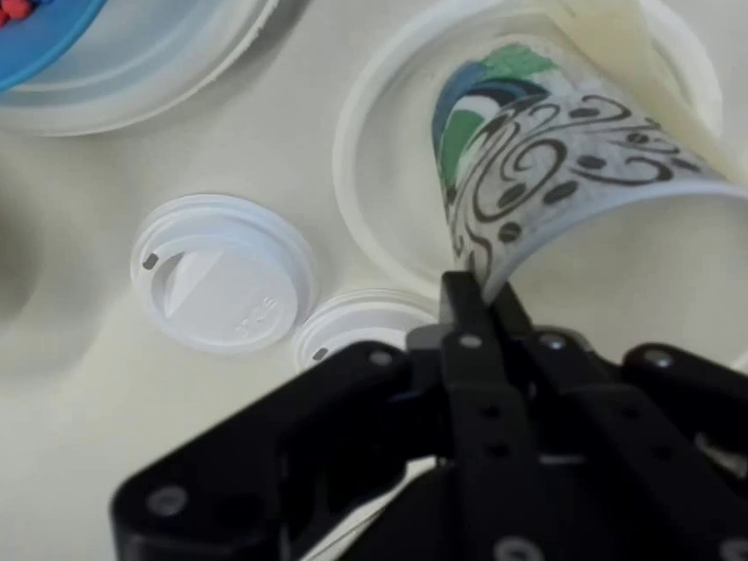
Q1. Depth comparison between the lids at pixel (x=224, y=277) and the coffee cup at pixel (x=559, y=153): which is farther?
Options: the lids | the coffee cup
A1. the lids

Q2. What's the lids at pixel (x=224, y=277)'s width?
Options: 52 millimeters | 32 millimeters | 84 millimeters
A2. 84 millimeters

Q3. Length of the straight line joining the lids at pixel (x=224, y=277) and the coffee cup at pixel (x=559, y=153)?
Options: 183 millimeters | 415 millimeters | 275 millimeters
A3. 183 millimeters

